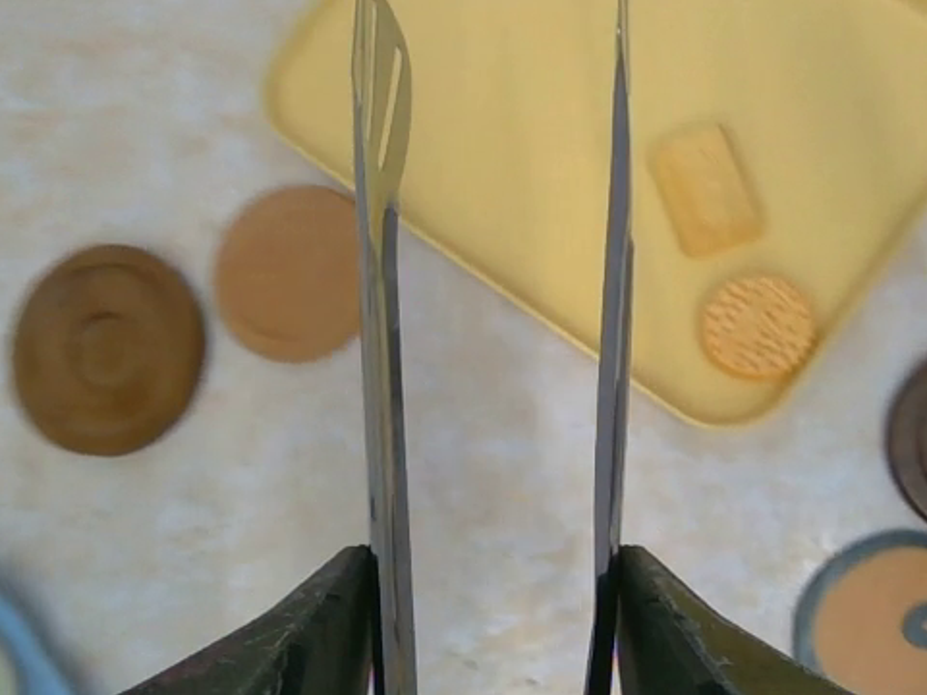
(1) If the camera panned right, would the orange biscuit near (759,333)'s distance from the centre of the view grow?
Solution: No
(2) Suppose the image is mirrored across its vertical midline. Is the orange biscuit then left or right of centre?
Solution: Left
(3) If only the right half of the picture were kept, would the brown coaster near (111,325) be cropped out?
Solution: Yes
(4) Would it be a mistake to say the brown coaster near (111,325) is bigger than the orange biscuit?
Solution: No
